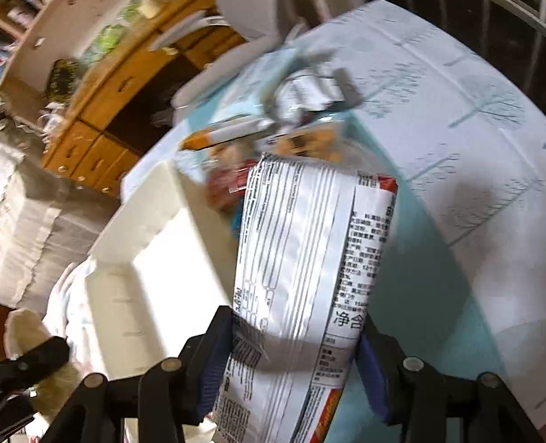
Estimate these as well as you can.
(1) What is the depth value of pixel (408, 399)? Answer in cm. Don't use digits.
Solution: six centimetres
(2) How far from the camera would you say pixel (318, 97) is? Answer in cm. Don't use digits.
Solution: thirty centimetres
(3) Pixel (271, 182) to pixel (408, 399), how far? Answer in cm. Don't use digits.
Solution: nine centimetres
